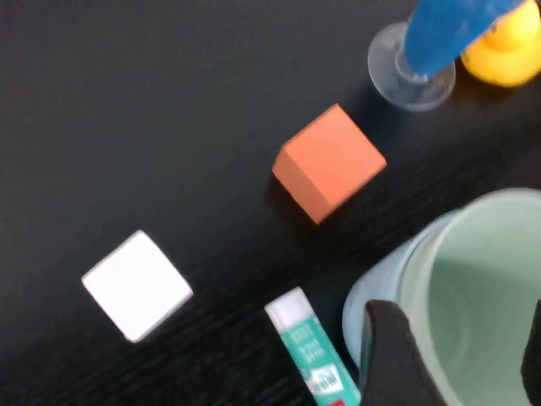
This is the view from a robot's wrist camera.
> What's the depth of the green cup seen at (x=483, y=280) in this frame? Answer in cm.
23.2 centimeters
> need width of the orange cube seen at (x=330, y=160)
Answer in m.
0.053 meters
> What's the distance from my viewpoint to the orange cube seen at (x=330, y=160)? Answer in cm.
26.3 centimeters
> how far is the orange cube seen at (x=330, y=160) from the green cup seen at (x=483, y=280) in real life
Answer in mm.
91 millimeters
